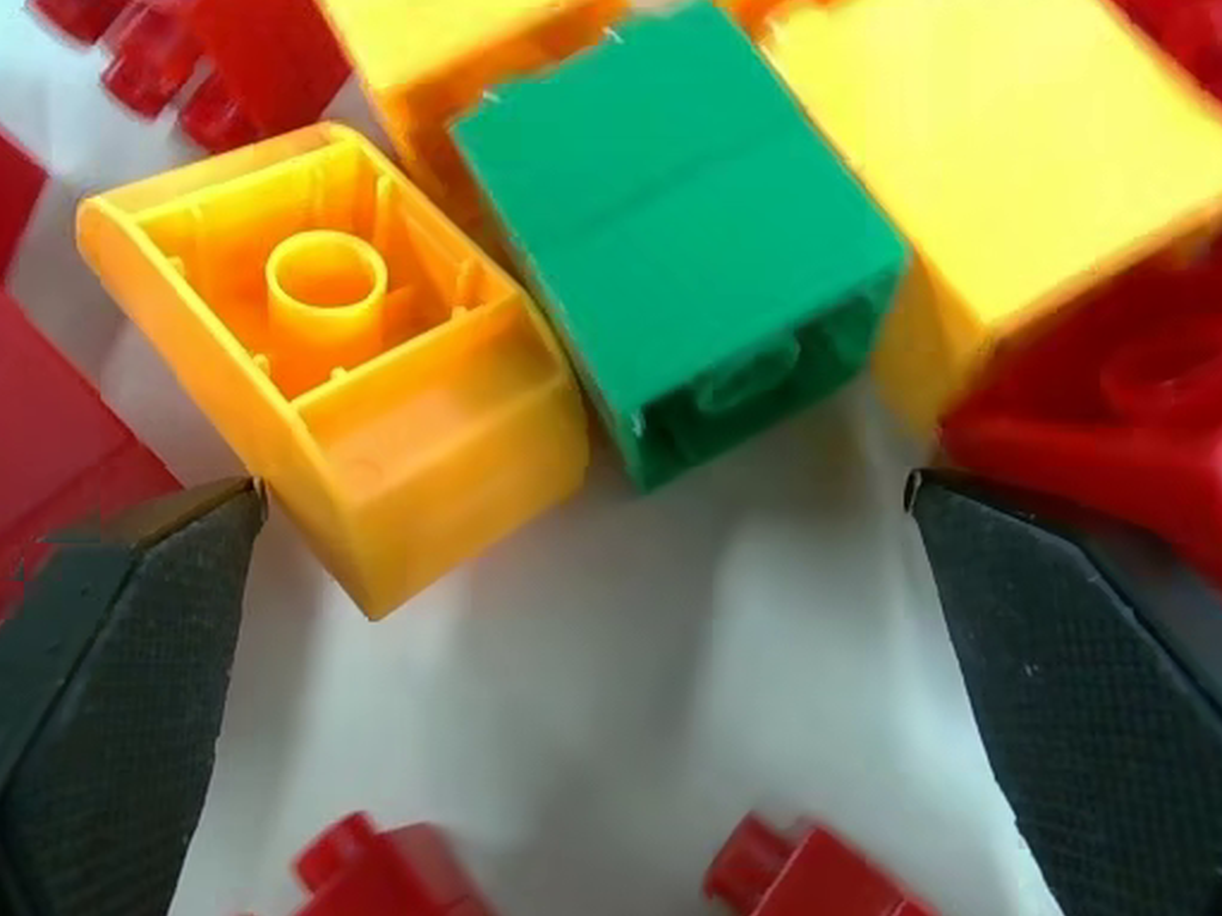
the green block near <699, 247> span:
4 cm
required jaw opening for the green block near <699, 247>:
3 cm
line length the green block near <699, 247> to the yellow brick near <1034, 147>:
3 cm
